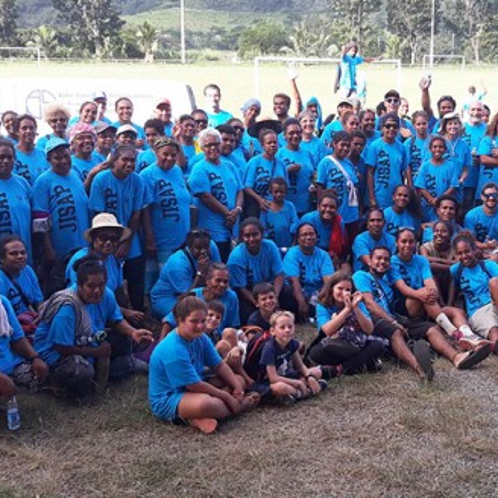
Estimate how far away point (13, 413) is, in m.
5.082
